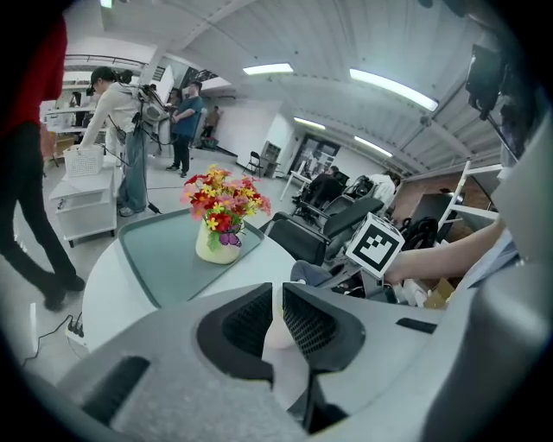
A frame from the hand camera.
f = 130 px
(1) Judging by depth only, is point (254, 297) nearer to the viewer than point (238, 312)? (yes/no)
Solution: no
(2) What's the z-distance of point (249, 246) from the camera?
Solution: 36 cm
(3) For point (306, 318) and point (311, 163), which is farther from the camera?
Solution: point (311, 163)
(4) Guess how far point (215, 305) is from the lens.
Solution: 7 cm
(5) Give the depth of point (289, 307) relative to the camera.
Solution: 10 cm
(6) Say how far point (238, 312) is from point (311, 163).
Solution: 311 cm
